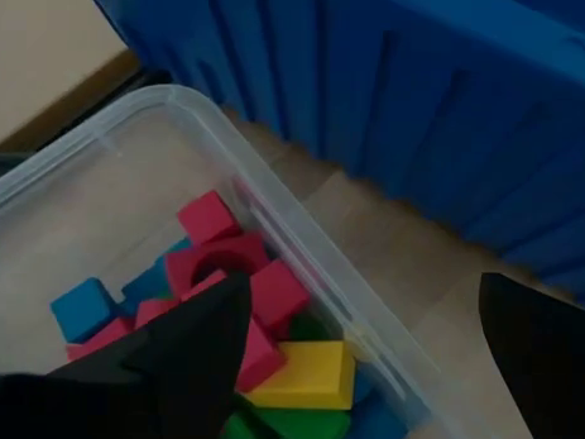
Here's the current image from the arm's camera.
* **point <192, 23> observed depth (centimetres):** 23.1
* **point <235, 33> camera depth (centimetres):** 21.7
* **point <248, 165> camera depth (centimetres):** 18.5
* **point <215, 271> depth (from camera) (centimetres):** 24.7
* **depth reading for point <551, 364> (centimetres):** 7.4
